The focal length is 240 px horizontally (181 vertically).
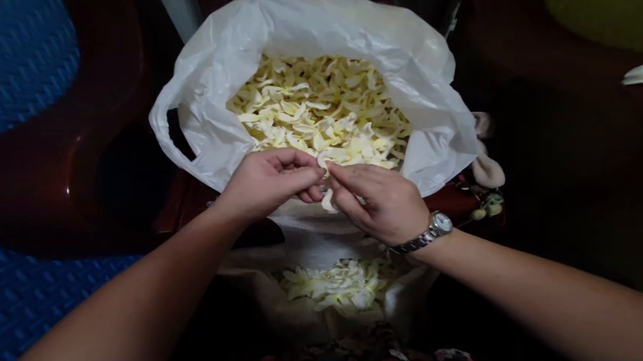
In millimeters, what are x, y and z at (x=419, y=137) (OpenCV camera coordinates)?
(163, -94, 436)

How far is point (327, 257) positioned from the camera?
0.449 meters

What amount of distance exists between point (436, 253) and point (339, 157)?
28.5 cm

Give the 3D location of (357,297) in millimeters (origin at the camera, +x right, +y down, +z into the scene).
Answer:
(70, 302, 444)

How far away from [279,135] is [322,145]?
0.289 feet

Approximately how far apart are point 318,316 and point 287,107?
21.47 inches

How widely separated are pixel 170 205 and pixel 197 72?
1.012 feet

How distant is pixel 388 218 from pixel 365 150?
0.905ft

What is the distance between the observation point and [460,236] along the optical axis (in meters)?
0.237

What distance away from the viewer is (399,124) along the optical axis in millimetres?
532

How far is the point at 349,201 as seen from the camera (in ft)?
0.782

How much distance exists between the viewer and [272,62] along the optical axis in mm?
445

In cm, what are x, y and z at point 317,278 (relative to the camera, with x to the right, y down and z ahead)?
(-0.9, 28.1, 49.4)

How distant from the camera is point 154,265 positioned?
0.637 feet

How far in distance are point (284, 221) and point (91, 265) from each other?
0.347 m

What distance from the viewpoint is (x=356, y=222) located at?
237 millimetres

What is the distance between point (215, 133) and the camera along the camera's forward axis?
0.393 metres

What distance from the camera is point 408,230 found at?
0.728 feet
